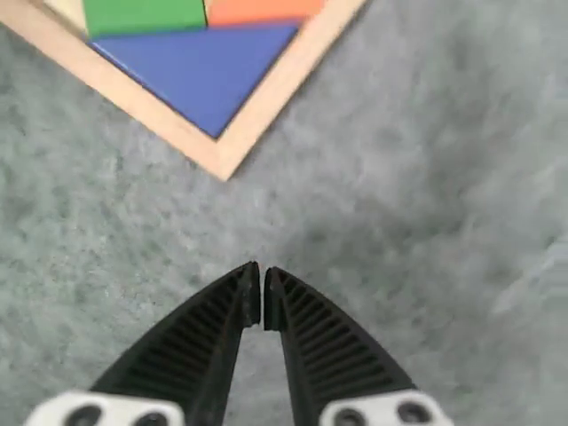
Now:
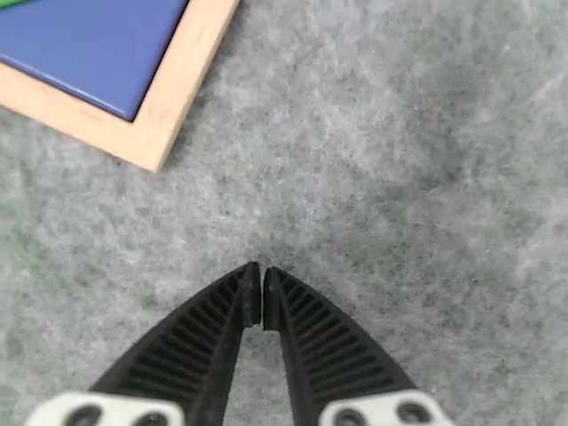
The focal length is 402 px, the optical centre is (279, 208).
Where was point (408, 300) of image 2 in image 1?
[399, 319]
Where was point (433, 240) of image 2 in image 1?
[429, 274]
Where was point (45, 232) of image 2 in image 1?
[124, 210]
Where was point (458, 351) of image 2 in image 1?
[430, 367]
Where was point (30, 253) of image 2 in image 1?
[110, 224]
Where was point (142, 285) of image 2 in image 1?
[192, 266]
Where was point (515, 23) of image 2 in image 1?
[532, 112]
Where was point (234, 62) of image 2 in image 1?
[304, 105]
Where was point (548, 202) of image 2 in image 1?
[528, 262]
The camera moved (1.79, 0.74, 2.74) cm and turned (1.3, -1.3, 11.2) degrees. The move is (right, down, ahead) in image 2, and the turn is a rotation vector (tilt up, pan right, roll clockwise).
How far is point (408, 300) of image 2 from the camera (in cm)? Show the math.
Match in image 1: (399, 319)
Lens distortion: small
Without the rotation = (399, 319) rotated by (-1.3, 1.3, -11.2) degrees = (430, 303)
Shift in x = 430 - 408 = 22 px
Pixels from centre = 430 - 279 = 151 px
Depth = (focal length * move right - pixels from centre * move ahead) / shift = (402 * 1.79 - 151 * 2.74) / 22 = (719.58 - 413.74) / 22 = 305.84 / 22 = 13.9 cm
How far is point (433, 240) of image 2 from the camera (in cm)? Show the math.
Match in image 1: (429, 274)
Lens distortion: small
Without the rotation = (429, 274) rotated by (-1.3, 1.3, -11.2) degrees = (451, 252)
Shift in x = 451 - 433 = 18 px
Pixels from centre = 451 - 279 = 172 px
Depth = (focal length * move right - pixels from centre * move ahead) / shift = (402 * 1.79 - 172 * 2.74) / 18 = (719.58 - 471.28) / 18 = 248.3 / 18 = 13.8 cm
